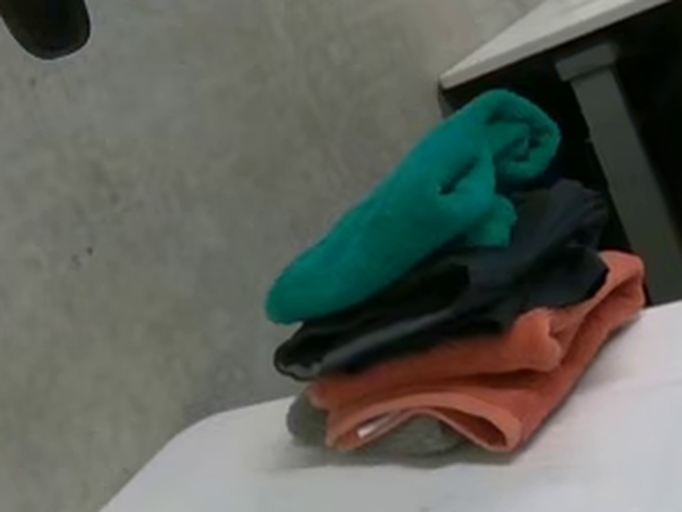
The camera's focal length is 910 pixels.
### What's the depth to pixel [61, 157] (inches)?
36.8 in

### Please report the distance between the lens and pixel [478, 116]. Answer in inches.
24.8 in

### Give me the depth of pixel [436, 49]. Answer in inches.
71.1 in

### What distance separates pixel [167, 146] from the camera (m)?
1.072 m

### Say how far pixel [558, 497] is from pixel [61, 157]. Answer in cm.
62.7 cm

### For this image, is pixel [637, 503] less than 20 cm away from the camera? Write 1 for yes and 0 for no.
0

